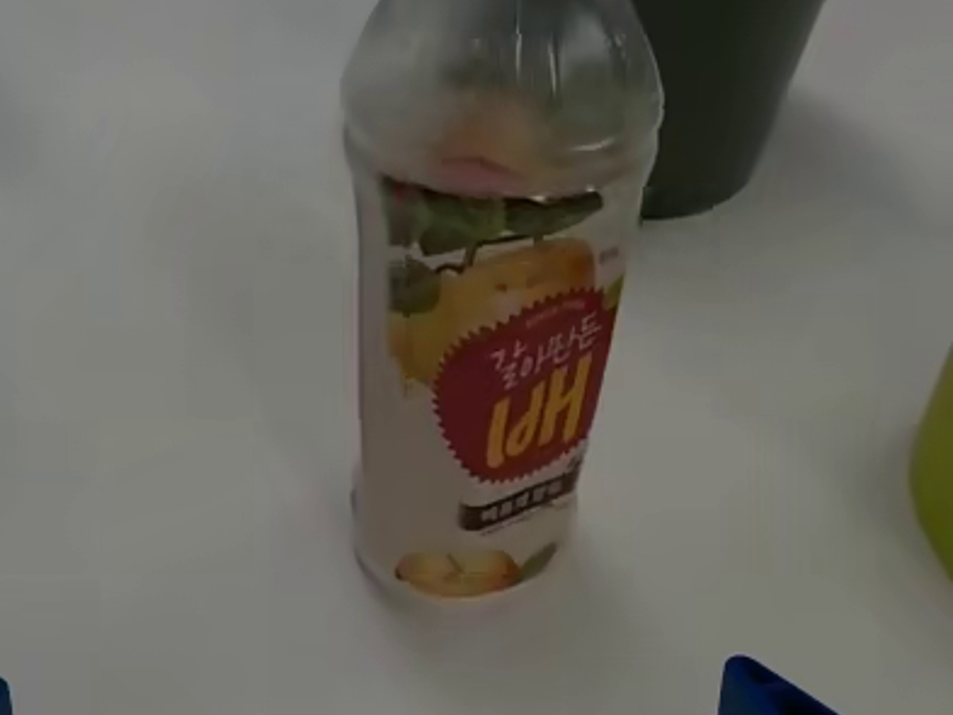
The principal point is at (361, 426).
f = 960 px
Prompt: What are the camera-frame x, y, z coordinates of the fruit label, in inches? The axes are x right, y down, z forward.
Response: [1.0, -0.6, 8.3]

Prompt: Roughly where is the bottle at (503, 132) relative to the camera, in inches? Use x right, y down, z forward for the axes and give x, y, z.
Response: [1.0, -2.1, 6.9]

